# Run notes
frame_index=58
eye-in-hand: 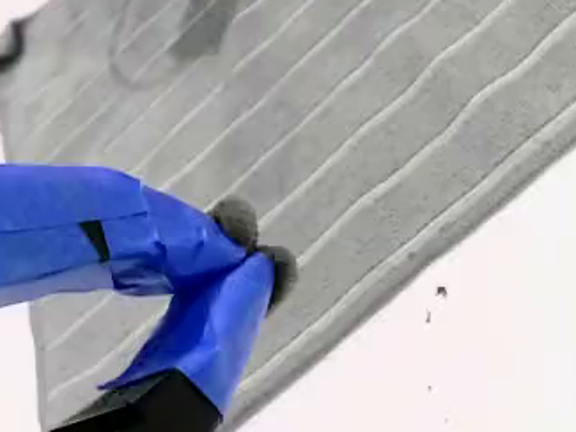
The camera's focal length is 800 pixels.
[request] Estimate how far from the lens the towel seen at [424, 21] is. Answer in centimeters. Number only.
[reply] 26.5
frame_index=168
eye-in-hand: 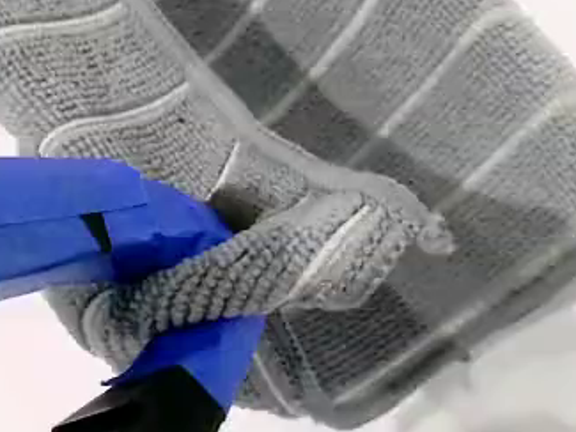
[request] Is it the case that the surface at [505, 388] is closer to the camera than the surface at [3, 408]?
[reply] Yes.
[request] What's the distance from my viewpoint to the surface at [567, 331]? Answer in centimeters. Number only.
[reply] 18.3
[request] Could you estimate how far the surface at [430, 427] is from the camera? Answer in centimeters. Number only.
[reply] 20.3
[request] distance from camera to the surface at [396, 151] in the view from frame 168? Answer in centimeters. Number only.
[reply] 16.9
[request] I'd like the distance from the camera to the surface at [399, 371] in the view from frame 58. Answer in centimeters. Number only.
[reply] 22.7
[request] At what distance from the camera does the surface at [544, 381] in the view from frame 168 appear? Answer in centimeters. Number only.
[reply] 18.7
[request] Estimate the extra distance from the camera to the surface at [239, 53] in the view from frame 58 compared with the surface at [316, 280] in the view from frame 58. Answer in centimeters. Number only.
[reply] 6.3
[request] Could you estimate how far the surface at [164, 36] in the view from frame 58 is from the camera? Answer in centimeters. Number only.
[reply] 35.2
